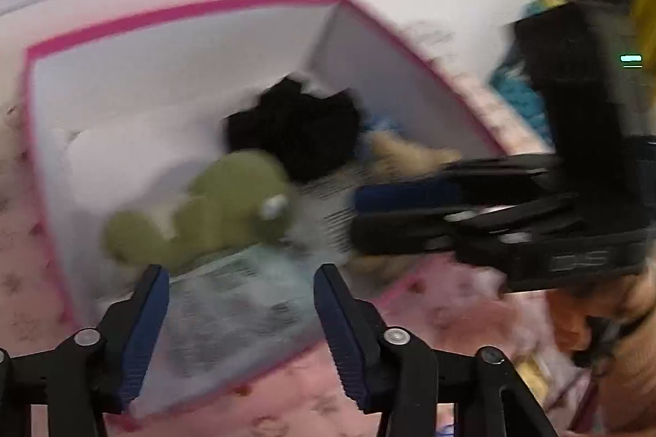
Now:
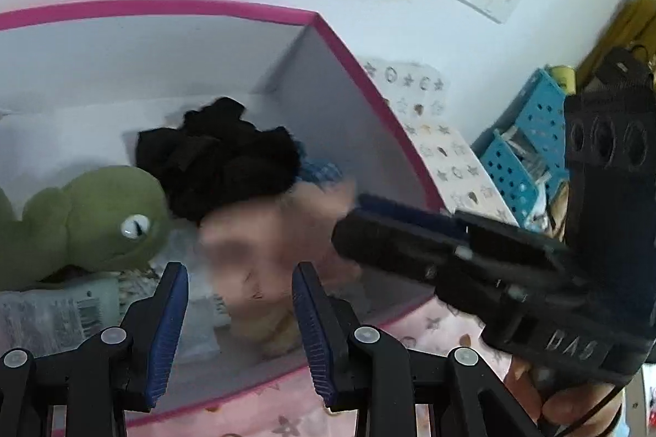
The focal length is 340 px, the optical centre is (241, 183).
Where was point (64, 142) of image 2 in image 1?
[148, 144]
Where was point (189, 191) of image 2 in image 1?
[287, 157]
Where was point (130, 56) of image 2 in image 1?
[194, 56]
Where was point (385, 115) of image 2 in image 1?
[426, 70]
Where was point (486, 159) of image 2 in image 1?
[505, 94]
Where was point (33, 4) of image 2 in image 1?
[92, 22]
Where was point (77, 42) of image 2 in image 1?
[146, 49]
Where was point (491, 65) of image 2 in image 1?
[487, 9]
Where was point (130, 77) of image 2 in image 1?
[195, 76]
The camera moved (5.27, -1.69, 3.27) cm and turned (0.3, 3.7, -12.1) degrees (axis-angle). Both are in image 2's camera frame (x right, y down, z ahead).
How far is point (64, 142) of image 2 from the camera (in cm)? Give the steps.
Match in image 1: (148, 144)
Lens distortion: too large to triangulate
Depth ~ 24.5 cm
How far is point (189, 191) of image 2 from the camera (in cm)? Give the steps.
Match in image 1: (287, 157)
Lens distortion: small
With the camera's turn undone = (287, 157) rotated by (-0.3, -3.7, 12.1) degrees = (269, 167)
Parallax in x = 269 - 189 = 80 px
Pixels from centre = 269 - 241 = 28 px
Depth = (focal length * move right - pixels from centre * move ahead) / parallax = (340 * 5.27 - 28 * 3.27) / 80 = (1791.8 - 91.56) / 80 = 1700.24 / 80 = 21.3 cm
